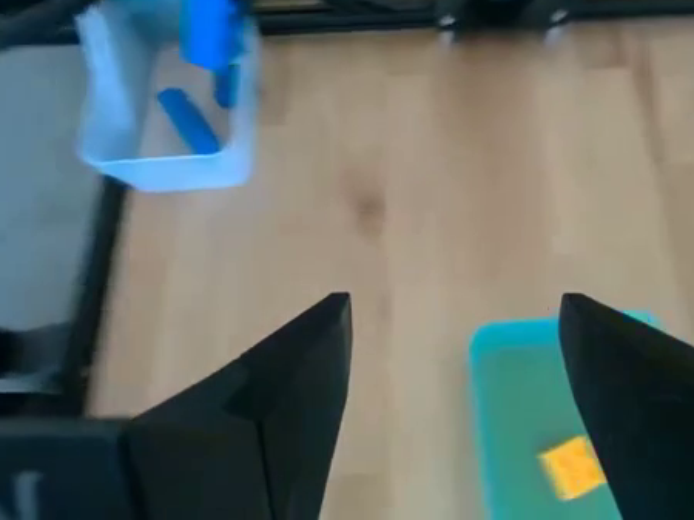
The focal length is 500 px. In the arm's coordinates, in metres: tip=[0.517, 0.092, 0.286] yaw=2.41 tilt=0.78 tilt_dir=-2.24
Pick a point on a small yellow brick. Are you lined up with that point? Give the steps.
Small yellow brick: at (571, 469)
Where the gripper would land if it went straight down: (432, 424)
Gap right in the image ≈ 0.093 m
Gap up in the image ≈ -0.032 m
Image right, in the arm's axes = (cos(yaw), sin(yaw)) = (cos(2.41), sin(2.41)) = (-0.744, 0.668)
Image up, in the arm's axes = (-sin(yaw), cos(yaw)) = (-0.668, -0.744)
Move = gap right × image right + gap up × image up = 0.093 × (-0.744, 0.668) + (-0.032) × (-0.668, -0.744) = (-0.048, 0.086) m
New position = tip + move = (0.517, 0.092) + (-0.048, 0.086) = (0.469, 0.178) m
Distance to move = √((-0.048)² + 0.086²) = 0.098 m
Lined up (within 0.02 m)? 0.098 ≥ 0.02, so no
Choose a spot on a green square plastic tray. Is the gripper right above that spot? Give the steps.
Green square plastic tray: at (509, 414)
Where the gripper would land if it went straight down: (432, 424)
Gap right in the image ≈ 0.058 m
Gap up in the image ≈ 0.007 m
Image right, in the arm's axes = (cos(yaw), sin(yaw)) = (cos(2.41), sin(2.41)) = (-0.744, 0.668)
Image up, in the arm's axes = (-sin(yaw), cos(yaw)) = (-0.668, -0.744)
Move = gap right × image right + gap up × image up = 0.058 × (-0.744, 0.668) + 0.007 × (-0.668, -0.744) = (-0.048, 0.034) m
New position = tip + move = (0.517, 0.092) + (-0.048, 0.034) = (0.469, 0.126) m
Distance to move = √((-0.048)² + 0.034²) = 0.059 m
Lined up (within 0.02 m)? 0.059 ≥ 0.02, so no
